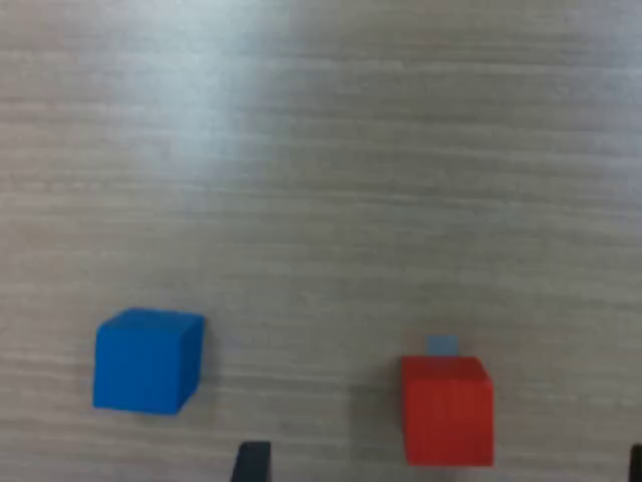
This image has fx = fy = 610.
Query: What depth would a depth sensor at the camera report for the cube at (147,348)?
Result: 18.1 centimeters
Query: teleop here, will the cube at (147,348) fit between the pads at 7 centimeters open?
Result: yes
